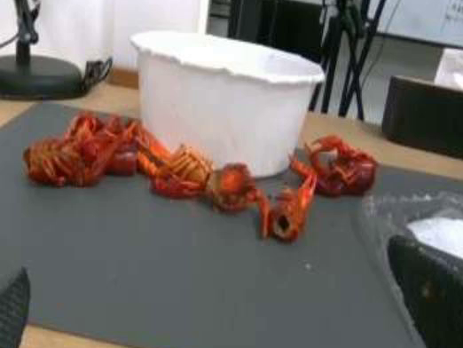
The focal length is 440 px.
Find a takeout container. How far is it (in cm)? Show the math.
Location: (231, 98)
Opposite edges: (138, 76), (303, 123)
Size in the image = sqrt((303 - 138)^2 + (123 - 76)^2) = 172 px
Physical size: about 18.3 cm
Distance from the camera = focal length * physical size / size in the image = 440 * 18.3 / 172 = 46.8 cm
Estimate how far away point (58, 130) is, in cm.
52.8
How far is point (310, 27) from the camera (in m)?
2.42
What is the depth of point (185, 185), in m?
0.41
